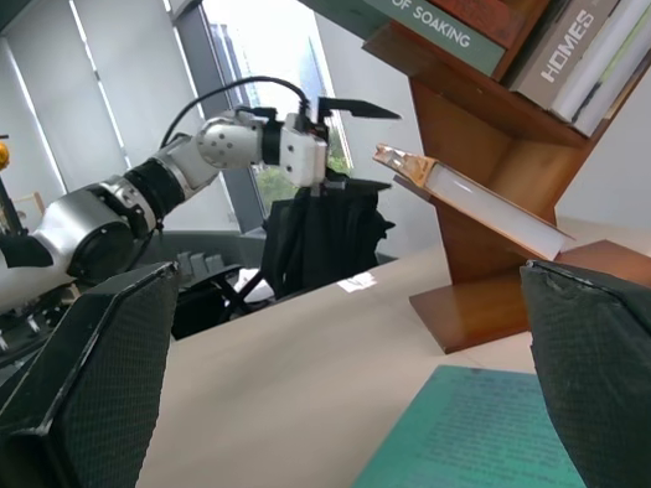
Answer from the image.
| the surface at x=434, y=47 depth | 47.3cm |
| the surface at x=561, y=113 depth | 49.5cm |
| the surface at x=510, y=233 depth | 49.8cm |
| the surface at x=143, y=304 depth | 8.1cm |
